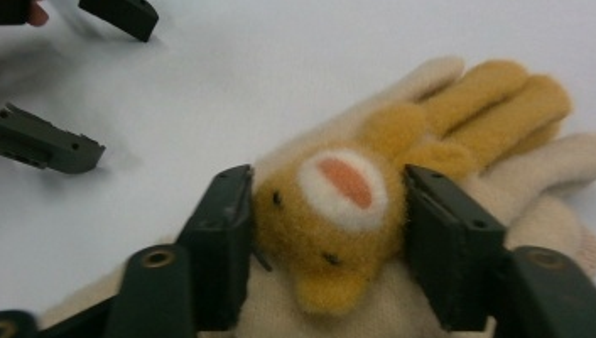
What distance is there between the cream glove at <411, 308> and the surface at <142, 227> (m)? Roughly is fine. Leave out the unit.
0.12
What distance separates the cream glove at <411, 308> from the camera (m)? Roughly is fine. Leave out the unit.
0.09
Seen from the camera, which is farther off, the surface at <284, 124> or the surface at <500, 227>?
surface at <284, 124>
